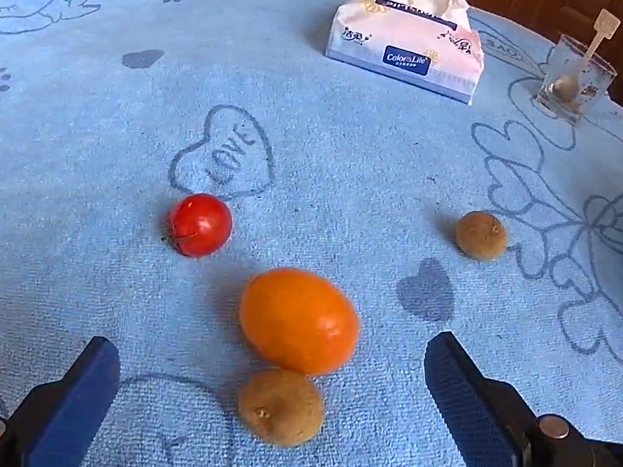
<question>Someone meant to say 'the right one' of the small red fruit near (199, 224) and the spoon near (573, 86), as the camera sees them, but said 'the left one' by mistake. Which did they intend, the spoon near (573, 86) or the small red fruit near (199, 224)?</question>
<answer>the spoon</answer>
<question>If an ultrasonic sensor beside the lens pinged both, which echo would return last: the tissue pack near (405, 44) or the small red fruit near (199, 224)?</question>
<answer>the tissue pack</answer>
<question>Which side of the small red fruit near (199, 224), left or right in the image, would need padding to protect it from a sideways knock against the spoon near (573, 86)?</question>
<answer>right</answer>
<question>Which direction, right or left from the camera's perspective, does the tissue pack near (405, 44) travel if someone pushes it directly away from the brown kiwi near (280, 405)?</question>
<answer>right</answer>
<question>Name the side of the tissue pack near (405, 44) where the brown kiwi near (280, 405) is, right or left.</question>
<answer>left</answer>
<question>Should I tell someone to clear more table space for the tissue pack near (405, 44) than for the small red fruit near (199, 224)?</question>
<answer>yes</answer>
